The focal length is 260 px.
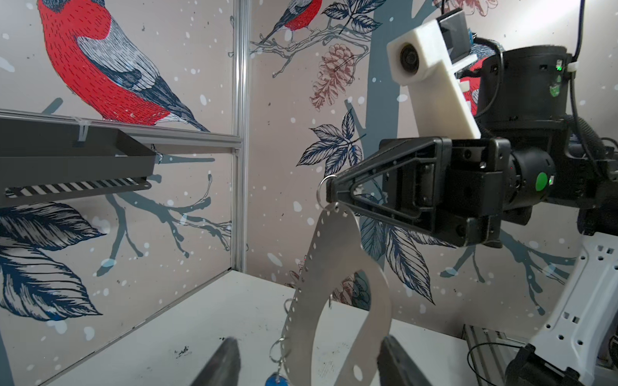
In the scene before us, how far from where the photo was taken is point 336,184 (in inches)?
6.84

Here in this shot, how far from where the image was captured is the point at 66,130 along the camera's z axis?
0.423 metres

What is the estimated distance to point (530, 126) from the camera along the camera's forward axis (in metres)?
0.210

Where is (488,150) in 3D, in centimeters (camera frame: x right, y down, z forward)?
(11.5, -2.5, 16.8)

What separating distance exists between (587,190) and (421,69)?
18.8 cm

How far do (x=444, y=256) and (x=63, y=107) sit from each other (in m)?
0.876

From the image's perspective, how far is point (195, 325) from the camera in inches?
23.80

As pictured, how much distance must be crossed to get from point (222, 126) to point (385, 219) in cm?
74.3

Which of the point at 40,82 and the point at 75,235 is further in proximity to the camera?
the point at 75,235

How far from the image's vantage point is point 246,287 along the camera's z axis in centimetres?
78.5

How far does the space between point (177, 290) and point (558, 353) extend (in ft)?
2.654

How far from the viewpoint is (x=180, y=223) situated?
722 millimetres

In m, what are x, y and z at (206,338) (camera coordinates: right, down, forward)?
(-0.227, 0.302, 0.567)

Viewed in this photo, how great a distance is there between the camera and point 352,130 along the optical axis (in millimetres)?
721

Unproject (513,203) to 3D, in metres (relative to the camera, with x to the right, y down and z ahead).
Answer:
(0.169, 0.009, 0.215)

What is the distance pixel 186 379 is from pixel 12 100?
518 millimetres

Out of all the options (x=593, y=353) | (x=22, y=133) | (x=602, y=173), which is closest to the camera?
(x=602, y=173)

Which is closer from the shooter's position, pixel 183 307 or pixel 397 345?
pixel 397 345

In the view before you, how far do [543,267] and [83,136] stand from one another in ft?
3.225

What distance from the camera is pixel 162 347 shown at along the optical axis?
1.766ft

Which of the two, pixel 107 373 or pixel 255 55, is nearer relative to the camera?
pixel 107 373

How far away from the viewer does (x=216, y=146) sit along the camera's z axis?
807 millimetres

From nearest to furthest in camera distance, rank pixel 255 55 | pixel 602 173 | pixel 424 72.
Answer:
pixel 424 72, pixel 602 173, pixel 255 55
